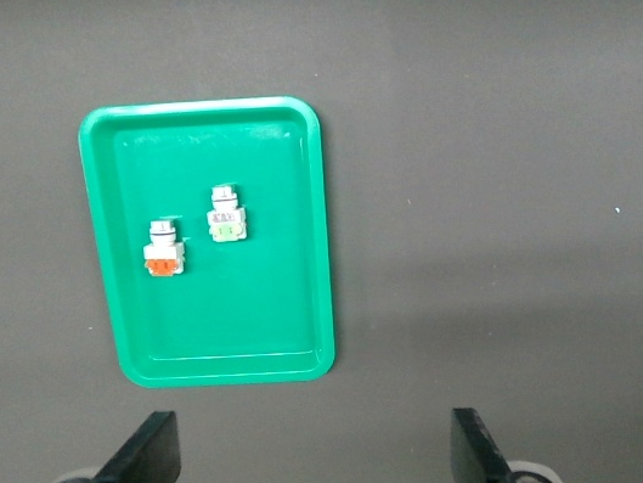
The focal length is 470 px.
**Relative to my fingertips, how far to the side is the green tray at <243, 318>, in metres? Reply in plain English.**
The lateral move that lines the hand up with the green tray at <243, 318> is 0.119 metres left.

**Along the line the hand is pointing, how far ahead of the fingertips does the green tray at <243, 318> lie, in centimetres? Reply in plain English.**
The gripper's remaining advance to be level with the green tray at <243, 318> is 42.1 centimetres.

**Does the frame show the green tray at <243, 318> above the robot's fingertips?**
Yes.

